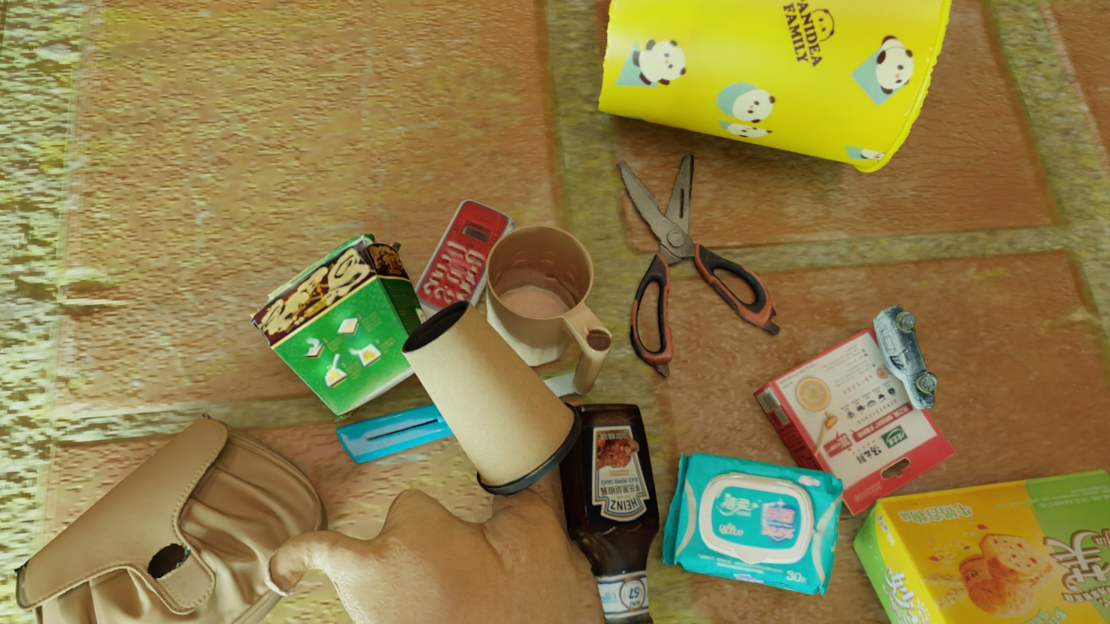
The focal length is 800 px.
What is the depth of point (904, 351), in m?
0.648
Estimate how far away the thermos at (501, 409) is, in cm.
59.0
